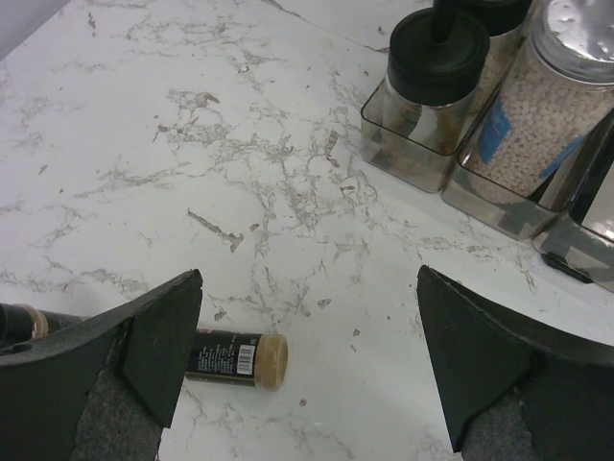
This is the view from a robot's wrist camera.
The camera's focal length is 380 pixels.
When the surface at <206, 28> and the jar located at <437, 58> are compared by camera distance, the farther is the surface at <206, 28>.
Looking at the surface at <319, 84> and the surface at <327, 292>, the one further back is the surface at <319, 84>.
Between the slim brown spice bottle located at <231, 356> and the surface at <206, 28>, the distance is 363mm.
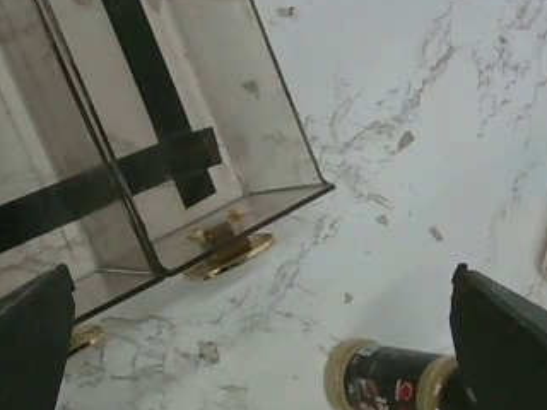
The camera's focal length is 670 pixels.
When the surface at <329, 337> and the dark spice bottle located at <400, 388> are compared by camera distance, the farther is the surface at <329, 337>.
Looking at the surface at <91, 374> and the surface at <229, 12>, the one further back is the surface at <229, 12>.
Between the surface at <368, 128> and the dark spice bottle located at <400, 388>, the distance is 141mm.
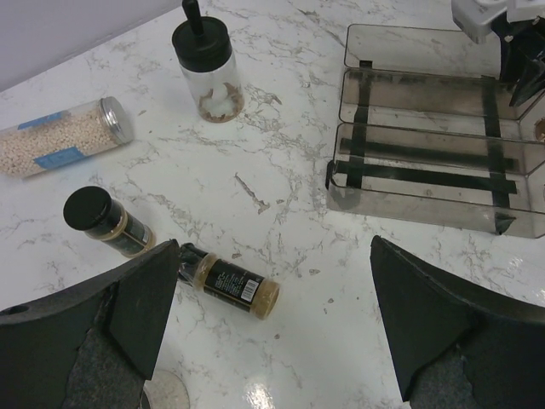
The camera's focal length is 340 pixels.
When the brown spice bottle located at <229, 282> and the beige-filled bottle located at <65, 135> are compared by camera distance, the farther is the beige-filled bottle.
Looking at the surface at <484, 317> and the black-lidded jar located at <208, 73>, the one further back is the black-lidded jar located at <208, 73>.
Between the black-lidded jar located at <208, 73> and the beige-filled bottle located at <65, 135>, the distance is 187mm.
